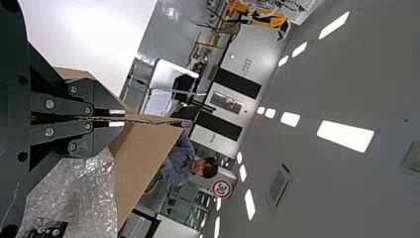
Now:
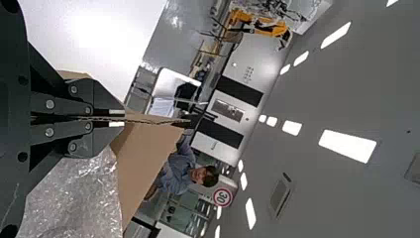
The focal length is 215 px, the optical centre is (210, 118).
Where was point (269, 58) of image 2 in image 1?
[268, 49]
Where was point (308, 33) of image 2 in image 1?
[306, 23]
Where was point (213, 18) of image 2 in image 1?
[210, 9]
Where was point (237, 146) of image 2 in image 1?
[236, 138]
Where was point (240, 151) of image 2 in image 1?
[239, 143]
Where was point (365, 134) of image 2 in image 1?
[362, 124]
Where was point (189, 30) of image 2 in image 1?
[186, 21]
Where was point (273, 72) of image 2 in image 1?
[272, 64]
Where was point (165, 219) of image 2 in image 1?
[166, 211]
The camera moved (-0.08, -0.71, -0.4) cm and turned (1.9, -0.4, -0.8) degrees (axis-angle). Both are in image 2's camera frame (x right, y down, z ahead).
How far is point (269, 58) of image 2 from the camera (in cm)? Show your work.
In image 1: (268, 49)
Lens distortion: small
Without the rotation = (268, 49) rotated by (-1.9, 0.4, 0.8) degrees = (270, 57)
Disparity in x = 270 - 269 = 1 px, too small to triangulate
Depth: about 1001.1 cm
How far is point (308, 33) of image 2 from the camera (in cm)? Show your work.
In image 1: (306, 23)
Lens distortion: small
Without the rotation = (306, 23) rotated by (-1.9, 0.4, 0.8) degrees = (308, 32)
Disparity in y = 32 - 33 = -1 px, too small to triangulate
Depth: about 798.0 cm
